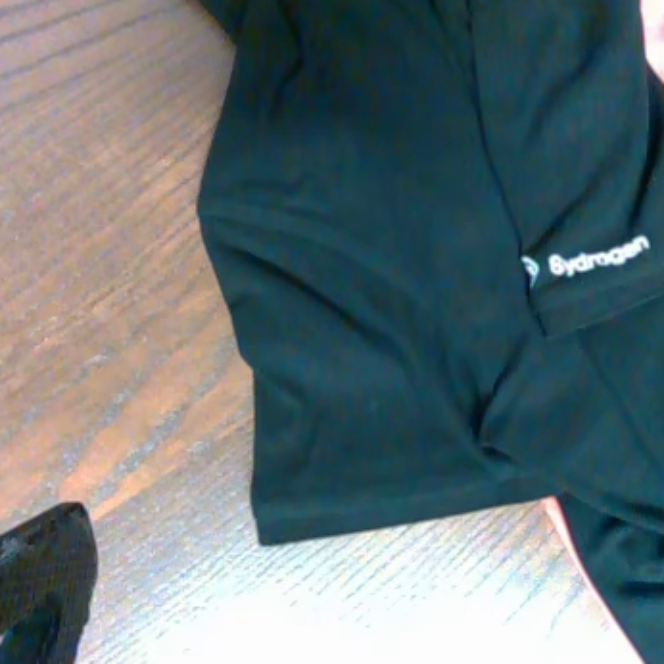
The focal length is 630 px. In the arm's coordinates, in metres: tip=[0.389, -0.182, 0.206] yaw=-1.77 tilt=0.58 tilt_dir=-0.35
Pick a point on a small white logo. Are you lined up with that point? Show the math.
Small white logo: at (565, 267)
Going straight down, the gripper lands at: (353, 457)
Error right in the picture ≈ 0.100 m
Error up in the picture ≈ 0.092 m
Picture right, in the arm's axes = (cos(yaw), sin(yaw)) = (cos(-1.77), sin(-1.77)) = (-0.198, -0.980)
Picture up, in the arm's axes = (-sin(yaw), cos(yaw)) = (0.980, -0.198)
Move = error right × picture right + error up × picture up = 0.100 × (-0.198, -0.980) + 0.092 × (0.980, -0.198) = (0.070, -0.116) m
Goal = tip + move = (0.389, -0.182) + (0.070, -0.116) = (0.459, -0.298) m
Length of the move = √(0.070² + (-0.116)²) = 0.135 m
Lined up (within 0.02 m)? 0.135 ≥ 0.02, so no
